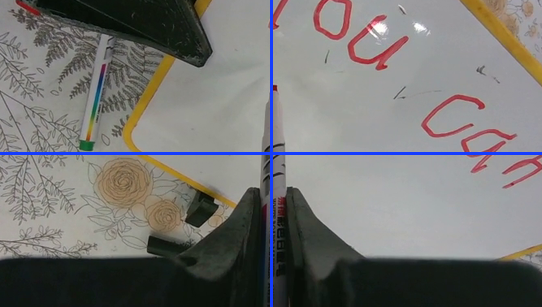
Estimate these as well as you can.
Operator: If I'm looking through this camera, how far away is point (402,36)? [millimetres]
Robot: 168
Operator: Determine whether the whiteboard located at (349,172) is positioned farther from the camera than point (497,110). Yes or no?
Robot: Yes.
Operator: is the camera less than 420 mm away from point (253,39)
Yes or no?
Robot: Yes.
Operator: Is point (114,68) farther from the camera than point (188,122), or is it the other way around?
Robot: point (114,68)
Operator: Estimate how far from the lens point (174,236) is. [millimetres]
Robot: 290
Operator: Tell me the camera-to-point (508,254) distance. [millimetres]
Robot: 274
